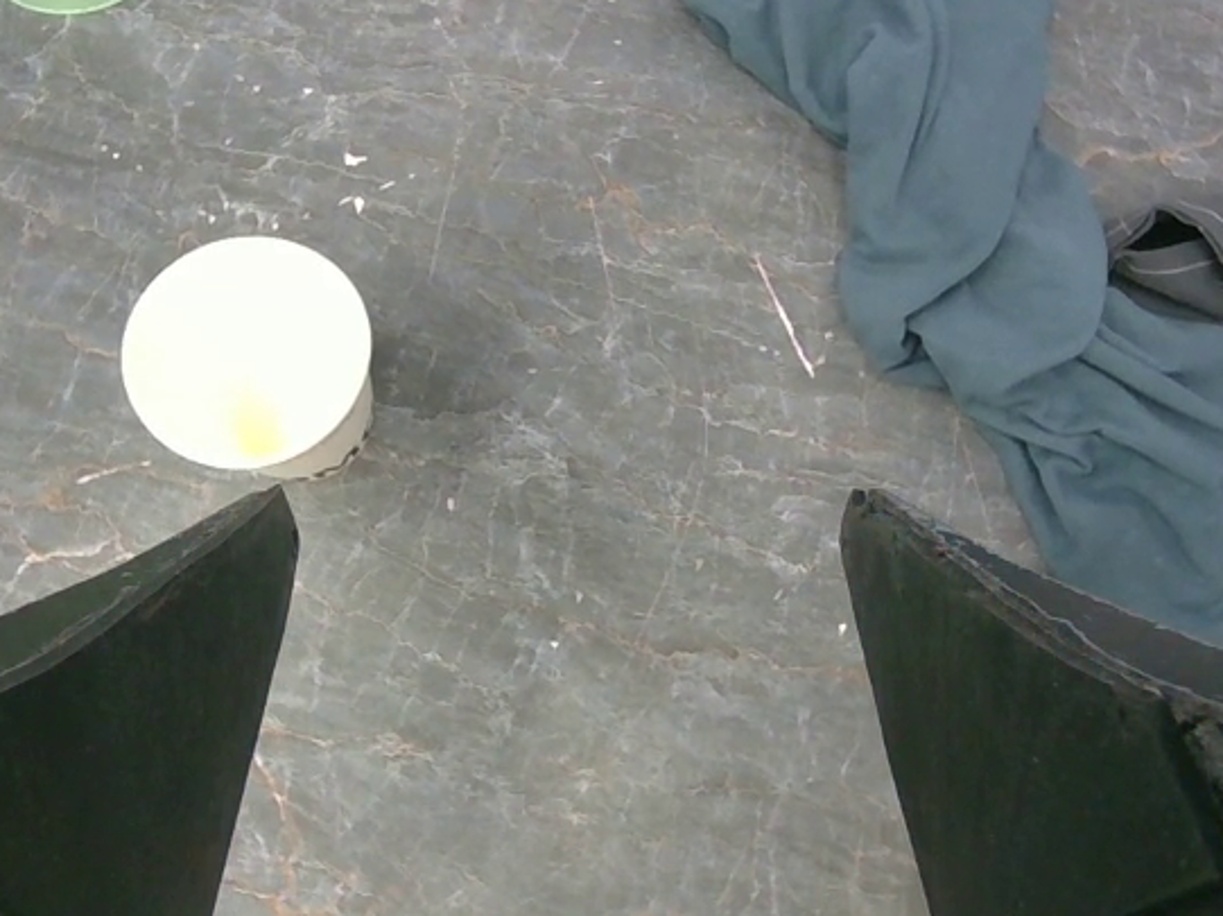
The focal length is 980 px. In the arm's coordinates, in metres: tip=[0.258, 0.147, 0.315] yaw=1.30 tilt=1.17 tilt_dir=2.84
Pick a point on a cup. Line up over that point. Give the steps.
Cup: pixel (245, 340)
Going straight down, the gripper lands at: (530, 626)
Offset right in the image: about -0.107 m
Offset up in the image: about 0.095 m
Image right, in the arm's axes = (cos(yaw), sin(yaw)) = (cos(1.30), sin(1.30)) = (0.267, 0.964)
Image up, in the arm's axes = (-sin(yaw), cos(yaw)) = (-0.964, 0.267)
Move = offset right * image right + offset up * image up = -0.107 * (0.267, 0.964) + 0.095 * (-0.964, 0.267) = (-0.120, -0.078) m
Target = tip + move = (0.258, 0.147) + (-0.120, -0.078) = (0.138, 0.069) m
Length of the move = sqrt((-0.120)^2 + (-0.078)^2) = 0.143 m
Already lined up (within 0.02 m)? 0.143 >= 0.02, so no
